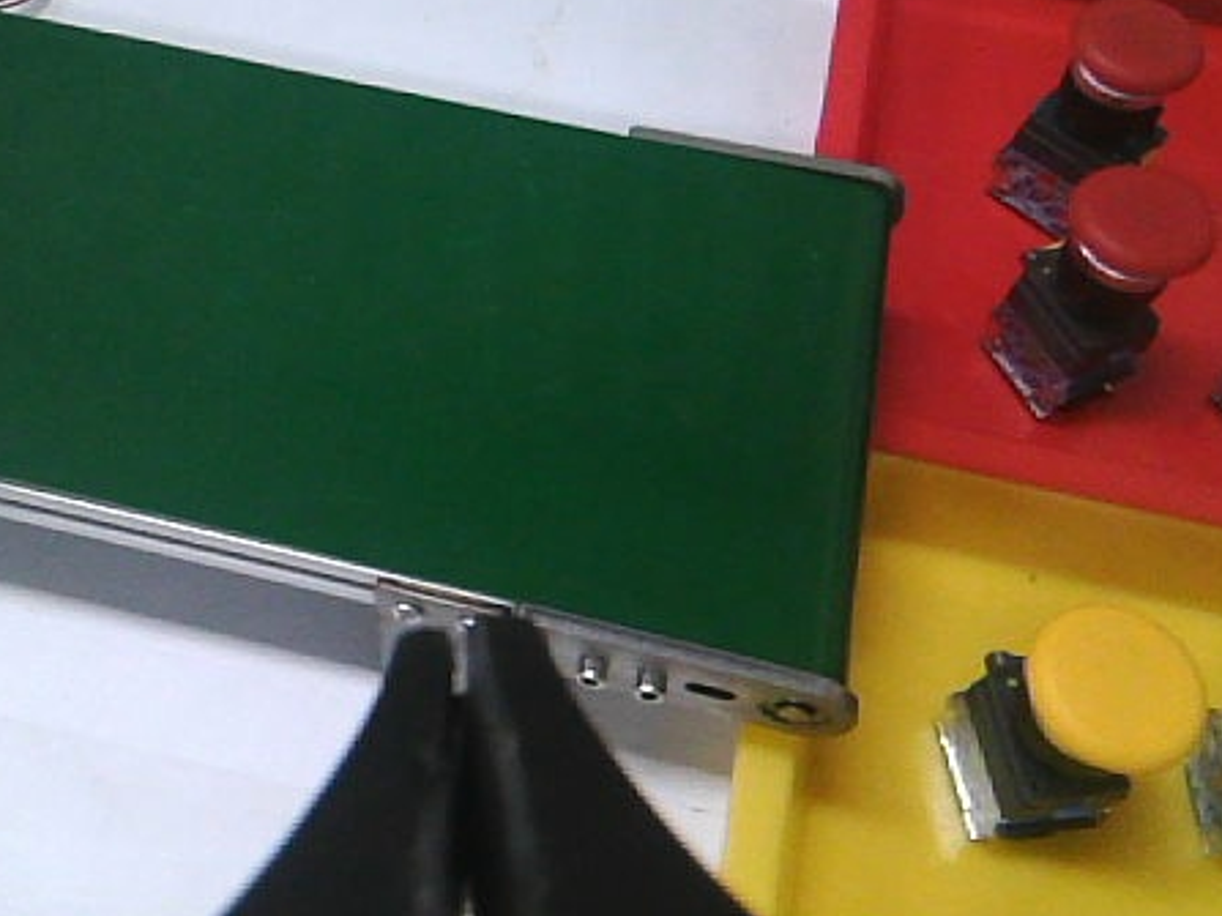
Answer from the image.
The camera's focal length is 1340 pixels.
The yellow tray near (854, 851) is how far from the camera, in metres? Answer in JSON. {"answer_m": 0.348}
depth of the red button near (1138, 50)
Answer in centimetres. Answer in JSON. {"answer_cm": 39.6}
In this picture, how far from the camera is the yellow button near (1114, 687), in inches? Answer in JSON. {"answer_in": 11.5}
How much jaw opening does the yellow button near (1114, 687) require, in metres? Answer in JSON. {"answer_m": 0.036}
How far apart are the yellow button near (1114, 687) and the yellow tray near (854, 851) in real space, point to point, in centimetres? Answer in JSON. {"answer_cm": 8.8}
